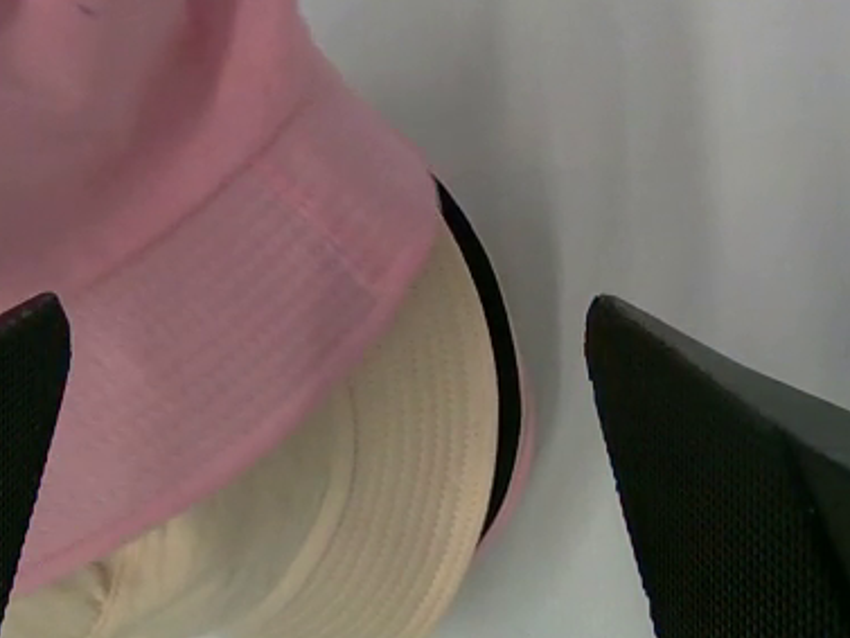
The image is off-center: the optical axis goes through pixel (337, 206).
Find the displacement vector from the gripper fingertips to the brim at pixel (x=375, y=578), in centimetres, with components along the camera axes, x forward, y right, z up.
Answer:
(18.2, 1.6, -12.3)
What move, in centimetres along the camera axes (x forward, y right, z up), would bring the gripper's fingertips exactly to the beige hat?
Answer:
(17.6, -0.1, -11.4)
